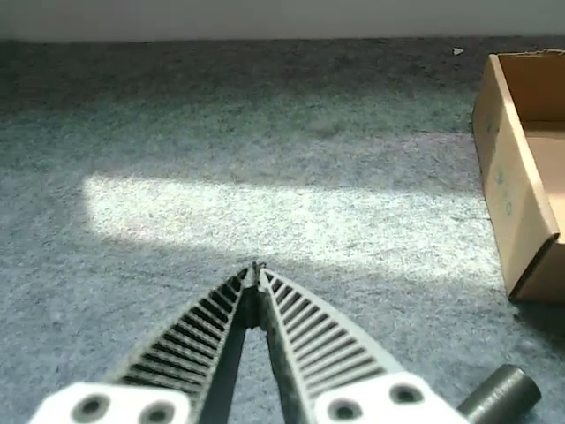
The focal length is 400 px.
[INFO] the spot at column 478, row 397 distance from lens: 160 millimeters
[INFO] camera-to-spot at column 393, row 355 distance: 188 millimeters
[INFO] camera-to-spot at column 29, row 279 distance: 241 millimeters
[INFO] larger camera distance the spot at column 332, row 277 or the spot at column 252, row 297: The spot at column 332, row 277
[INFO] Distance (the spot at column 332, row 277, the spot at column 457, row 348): 69 millimeters
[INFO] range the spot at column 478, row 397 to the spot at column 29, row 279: 247 millimeters
